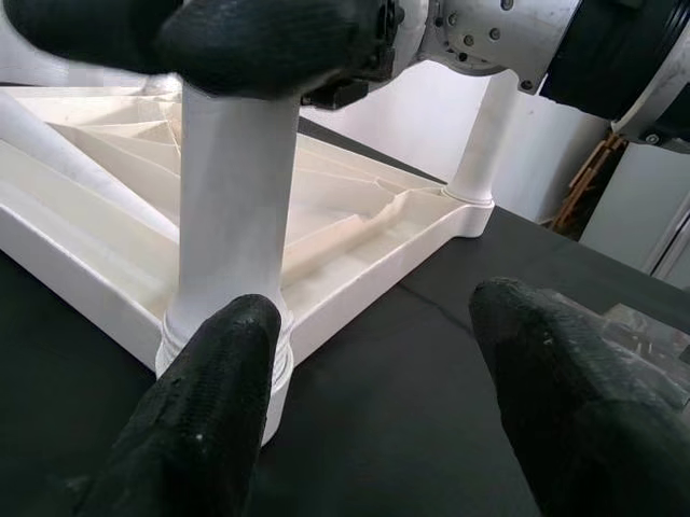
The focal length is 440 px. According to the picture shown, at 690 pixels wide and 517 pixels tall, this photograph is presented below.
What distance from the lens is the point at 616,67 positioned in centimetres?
16.7

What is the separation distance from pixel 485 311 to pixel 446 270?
304 millimetres

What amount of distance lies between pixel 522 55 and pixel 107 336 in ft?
0.777

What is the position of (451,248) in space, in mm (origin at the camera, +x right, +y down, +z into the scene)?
(99, -9, 436)

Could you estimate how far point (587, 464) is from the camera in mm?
59

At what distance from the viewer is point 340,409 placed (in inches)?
9.06

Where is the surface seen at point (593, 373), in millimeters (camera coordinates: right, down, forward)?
(34, 16, 61)

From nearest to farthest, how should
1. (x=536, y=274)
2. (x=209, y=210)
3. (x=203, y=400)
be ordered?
(x=203, y=400) < (x=209, y=210) < (x=536, y=274)

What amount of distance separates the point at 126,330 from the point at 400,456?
14.5 centimetres

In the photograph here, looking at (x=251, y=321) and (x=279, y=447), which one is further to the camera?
(x=279, y=447)

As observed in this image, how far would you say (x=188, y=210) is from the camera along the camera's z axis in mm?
138

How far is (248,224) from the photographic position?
0.455 feet

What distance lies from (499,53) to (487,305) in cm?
14.8

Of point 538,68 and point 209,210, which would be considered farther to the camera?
point 538,68

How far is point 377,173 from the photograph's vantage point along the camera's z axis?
446 millimetres

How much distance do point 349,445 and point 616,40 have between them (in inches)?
8.10

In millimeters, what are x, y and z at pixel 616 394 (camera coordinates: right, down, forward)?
(35, 18, 58)

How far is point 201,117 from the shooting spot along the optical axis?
0.401 ft

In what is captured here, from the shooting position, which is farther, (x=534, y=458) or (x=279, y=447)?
(x=279, y=447)

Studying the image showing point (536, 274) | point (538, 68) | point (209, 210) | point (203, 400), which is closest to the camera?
point (203, 400)

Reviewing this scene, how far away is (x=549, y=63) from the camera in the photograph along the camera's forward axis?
180mm

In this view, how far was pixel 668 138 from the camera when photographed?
0.173m

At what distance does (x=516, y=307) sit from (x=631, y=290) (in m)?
0.458
